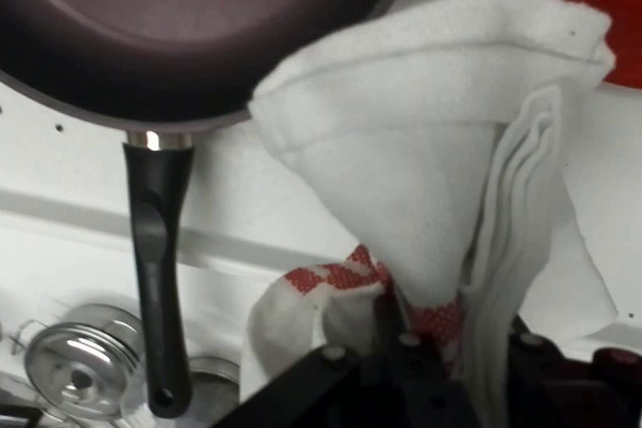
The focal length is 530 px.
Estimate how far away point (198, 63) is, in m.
0.32
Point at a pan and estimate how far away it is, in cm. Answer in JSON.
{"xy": [151, 66], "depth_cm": 31.8}
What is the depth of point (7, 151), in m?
0.37
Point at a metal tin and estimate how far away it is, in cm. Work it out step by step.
Location: (84, 354)
Opposite edges: (63, 411), (102, 305)
Size in the image = √((102 − 63)² + (411 − 305)²) = 113 px
Real size ≈ 9.3 cm
Distance = focal length × real size / size in the image = 530 × 9.3 / 113 = 43.6 cm
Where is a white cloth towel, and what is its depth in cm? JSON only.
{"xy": [411, 112], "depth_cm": 13.8}
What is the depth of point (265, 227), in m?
0.39
